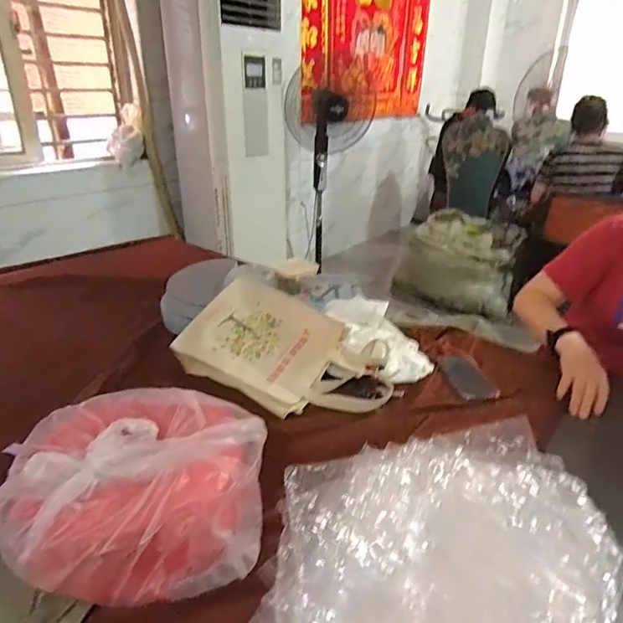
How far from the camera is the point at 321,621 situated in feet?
1.711

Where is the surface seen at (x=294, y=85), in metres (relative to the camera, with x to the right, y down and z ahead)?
(-0.078, -1.023, 2.185)

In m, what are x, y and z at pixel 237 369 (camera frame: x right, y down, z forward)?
(-0.145, 0.114, 0.945)

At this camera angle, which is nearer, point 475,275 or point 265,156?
point 265,156

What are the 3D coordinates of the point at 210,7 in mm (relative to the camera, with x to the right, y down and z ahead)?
(-364, -1099, 1740)

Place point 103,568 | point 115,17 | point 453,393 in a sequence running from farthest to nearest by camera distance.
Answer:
point 115,17 → point 453,393 → point 103,568

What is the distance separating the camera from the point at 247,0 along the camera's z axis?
1835 millimetres

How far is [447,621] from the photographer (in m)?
0.506

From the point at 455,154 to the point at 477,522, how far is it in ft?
7.816

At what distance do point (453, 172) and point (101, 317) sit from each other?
1.943 meters

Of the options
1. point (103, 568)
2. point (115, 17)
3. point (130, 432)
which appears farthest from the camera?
point (115, 17)

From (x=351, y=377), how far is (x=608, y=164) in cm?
186.6

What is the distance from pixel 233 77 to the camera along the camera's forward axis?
6.242 ft

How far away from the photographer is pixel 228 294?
1060mm

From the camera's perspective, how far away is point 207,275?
1.248 m

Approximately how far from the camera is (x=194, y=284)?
4.028ft

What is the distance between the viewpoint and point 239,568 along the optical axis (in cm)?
58.1

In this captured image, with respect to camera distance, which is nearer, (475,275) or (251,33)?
(251,33)

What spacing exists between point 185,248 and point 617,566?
1686 mm

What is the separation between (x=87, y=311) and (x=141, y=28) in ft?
3.823

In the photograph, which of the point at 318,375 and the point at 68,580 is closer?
the point at 68,580

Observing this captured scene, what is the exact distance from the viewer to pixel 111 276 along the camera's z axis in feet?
5.791

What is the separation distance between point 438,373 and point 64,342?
1.250 meters
